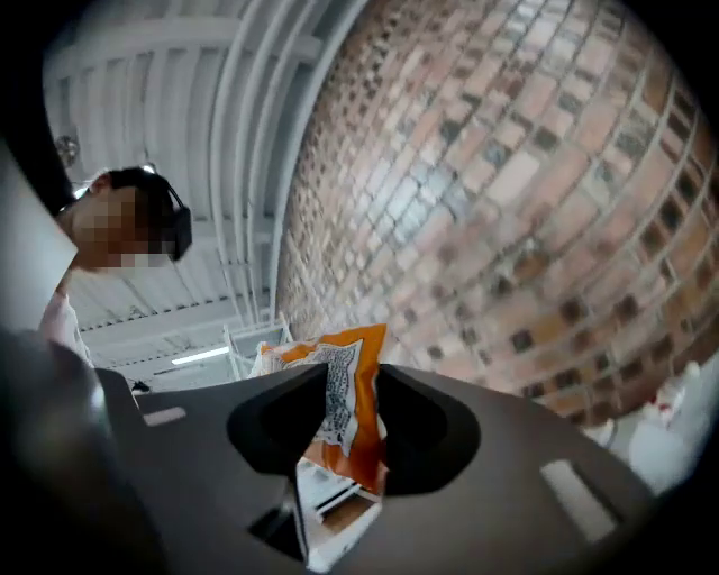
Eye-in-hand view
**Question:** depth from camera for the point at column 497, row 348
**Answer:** around 280mm

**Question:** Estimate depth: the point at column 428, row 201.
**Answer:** around 345mm

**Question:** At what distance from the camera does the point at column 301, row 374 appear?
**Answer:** around 77mm

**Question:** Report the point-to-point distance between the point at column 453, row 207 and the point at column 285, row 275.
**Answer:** around 1384mm

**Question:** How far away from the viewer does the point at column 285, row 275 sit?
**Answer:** around 1411mm

